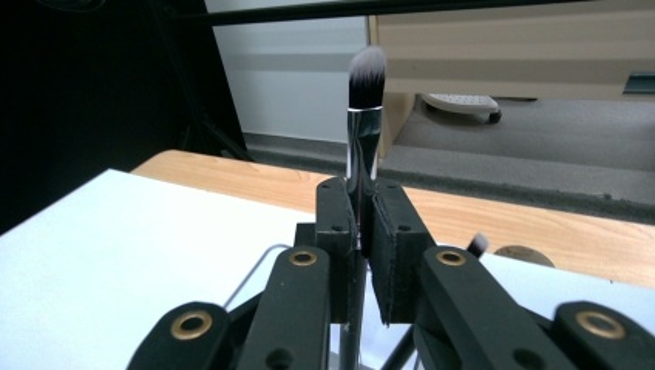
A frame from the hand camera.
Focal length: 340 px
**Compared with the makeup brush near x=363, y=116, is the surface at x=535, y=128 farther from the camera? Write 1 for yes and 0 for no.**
1

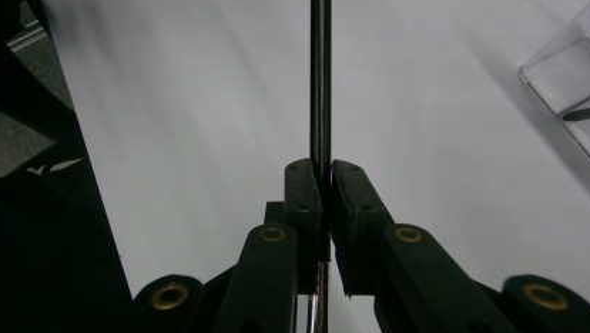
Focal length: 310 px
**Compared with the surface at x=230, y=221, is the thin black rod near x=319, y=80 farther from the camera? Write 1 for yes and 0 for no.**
0

